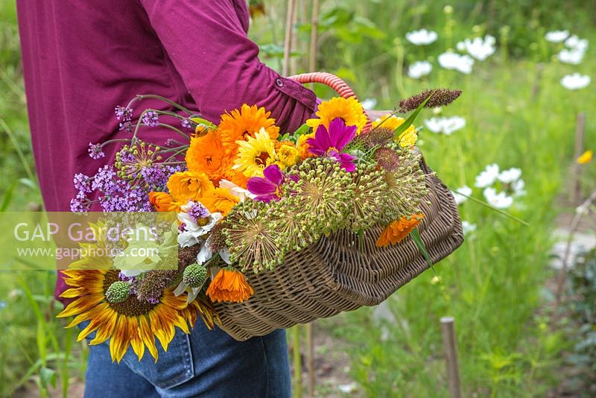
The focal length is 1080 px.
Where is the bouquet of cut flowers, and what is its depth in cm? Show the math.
Pixel: (238, 206)
Endpoints: (68, 277), (458, 95)
Size in pixels = sqrt((458 - 68)^2 + (277 - 95)^2) = 430 px
True size: about 53.5 cm
Depth = focal length * true size / size in pixels = 1080 * 53.5 / 430 = 134.4 cm
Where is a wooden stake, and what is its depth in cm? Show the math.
Pixel: (576, 156)
Endpoints: (575, 205), (581, 112)
Size in pixels = sqrt((581 - 575)^2 + (205 - 112)^2) = 93 px
True size: about 27.4 cm
Depth = focal length * true size / size in pixels = 1080 * 27.4 / 93 = 318.2 cm
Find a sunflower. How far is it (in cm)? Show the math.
Pixel: (127, 314)
Endpoints: (60, 296), (212, 327)
Size in pixels = sqrt((212 - 60)^2 + (327 - 296)^2) = 155 px
True size: about 19.7 cm
Depth = focal length * true size / size in pixels = 1080 * 19.7 / 155 = 137.3 cm
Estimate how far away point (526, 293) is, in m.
2.62
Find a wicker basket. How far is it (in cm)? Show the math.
Pixel: (342, 263)
Endpoints: (230, 335), (449, 194)
Size in pixels = sqrt((449 - 230)^2 + (335 - 194)^2) = 260 px
True size: about 33.4 cm
Depth = focal length * true size / size in pixels = 1080 * 33.4 / 260 = 138.7 cm
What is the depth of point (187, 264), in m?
1.34
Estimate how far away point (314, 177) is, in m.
1.29
